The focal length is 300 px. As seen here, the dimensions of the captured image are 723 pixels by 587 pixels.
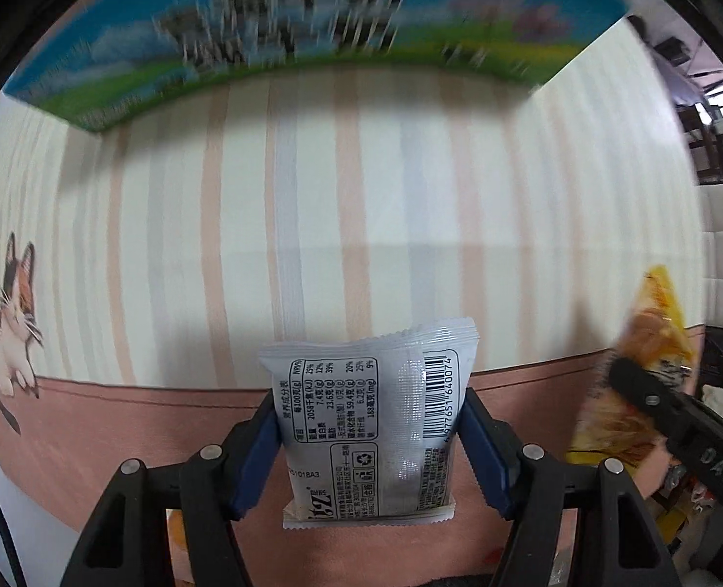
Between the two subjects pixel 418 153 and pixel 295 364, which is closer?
pixel 295 364

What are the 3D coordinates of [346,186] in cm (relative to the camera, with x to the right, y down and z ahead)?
(-0.7, -5.0, 13.3)

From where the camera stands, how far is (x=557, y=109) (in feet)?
0.442

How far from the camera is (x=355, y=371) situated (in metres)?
0.093

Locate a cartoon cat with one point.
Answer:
(12, 317)

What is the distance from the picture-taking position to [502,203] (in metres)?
0.136

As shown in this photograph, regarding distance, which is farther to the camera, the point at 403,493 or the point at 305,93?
the point at 305,93

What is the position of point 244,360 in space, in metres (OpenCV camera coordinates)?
(-0.057, 0.032, 0.134)

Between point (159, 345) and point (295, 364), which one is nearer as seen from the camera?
point (295, 364)

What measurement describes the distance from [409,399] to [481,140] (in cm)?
13.2

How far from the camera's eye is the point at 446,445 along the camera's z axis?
92 millimetres

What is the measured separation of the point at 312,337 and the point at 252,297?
1.33 inches

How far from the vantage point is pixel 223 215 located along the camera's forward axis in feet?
0.434

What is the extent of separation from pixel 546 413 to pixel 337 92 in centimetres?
21.3

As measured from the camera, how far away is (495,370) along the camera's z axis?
13.8 centimetres

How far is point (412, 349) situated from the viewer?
0.316 feet

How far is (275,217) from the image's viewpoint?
0.133m

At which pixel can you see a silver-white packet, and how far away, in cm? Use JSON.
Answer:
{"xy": [372, 420], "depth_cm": 9.1}

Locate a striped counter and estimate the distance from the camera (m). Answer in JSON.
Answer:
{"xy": [368, 187], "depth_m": 0.134}

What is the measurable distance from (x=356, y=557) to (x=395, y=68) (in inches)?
11.81
